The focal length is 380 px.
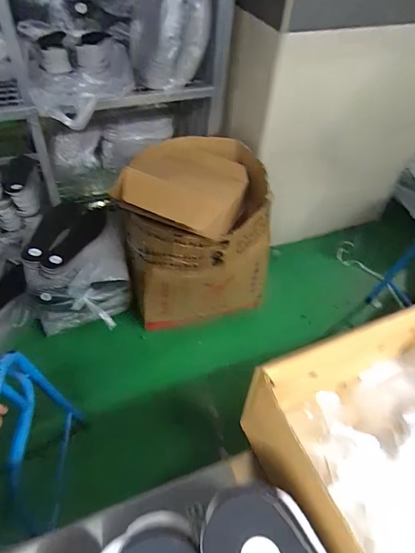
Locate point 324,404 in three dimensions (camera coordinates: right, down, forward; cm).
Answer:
(10.5, 11.5, 34.7)

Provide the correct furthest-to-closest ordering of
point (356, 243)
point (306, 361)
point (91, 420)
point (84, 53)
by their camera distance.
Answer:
point (356, 243)
point (91, 420)
point (84, 53)
point (306, 361)

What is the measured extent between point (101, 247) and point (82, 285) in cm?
12.6

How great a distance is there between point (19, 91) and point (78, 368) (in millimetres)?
861

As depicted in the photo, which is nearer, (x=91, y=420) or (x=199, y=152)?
(x=91, y=420)

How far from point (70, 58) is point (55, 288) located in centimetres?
56.4

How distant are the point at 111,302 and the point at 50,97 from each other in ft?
1.872

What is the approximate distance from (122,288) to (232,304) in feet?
1.136

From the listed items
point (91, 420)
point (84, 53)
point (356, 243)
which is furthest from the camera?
point (356, 243)

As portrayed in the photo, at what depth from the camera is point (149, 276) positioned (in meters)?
1.047

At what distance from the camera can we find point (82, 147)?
130.5 cm

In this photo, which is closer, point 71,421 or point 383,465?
point 383,465

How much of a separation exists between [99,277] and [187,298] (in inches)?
9.98

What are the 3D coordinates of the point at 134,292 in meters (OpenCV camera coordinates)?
(-0.217, 0.047, 1.133)

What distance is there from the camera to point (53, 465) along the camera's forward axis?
935 mm

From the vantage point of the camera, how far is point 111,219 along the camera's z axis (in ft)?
3.738

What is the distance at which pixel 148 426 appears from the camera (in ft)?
3.283

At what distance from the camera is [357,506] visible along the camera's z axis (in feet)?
0.969

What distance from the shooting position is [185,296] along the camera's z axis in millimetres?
1096

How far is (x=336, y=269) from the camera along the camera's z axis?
4.992 ft

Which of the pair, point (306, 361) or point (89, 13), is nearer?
point (306, 361)

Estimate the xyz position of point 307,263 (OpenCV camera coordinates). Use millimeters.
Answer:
(398, -53, 1537)

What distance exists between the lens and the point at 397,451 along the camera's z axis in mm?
318
